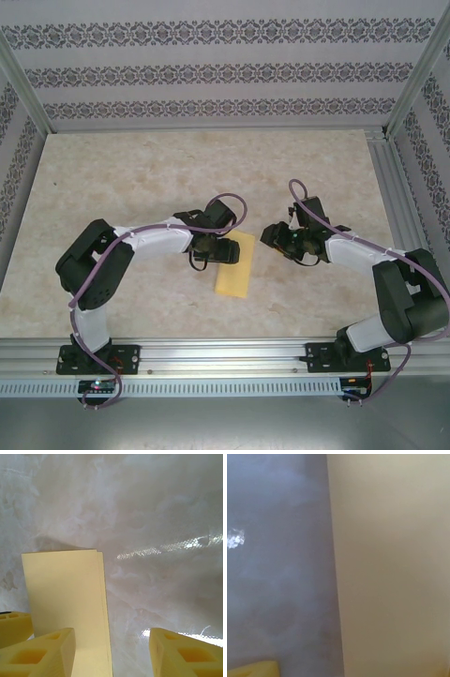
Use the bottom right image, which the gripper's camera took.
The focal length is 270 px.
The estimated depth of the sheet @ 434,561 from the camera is 9.3 centimetres.
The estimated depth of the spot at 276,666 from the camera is 9.1 centimetres.
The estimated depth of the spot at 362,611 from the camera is 9.3 centimetres.
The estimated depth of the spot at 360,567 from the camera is 9.0 centimetres.
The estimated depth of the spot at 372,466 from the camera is 8.4 centimetres.
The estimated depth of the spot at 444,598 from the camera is 9.7 centimetres.
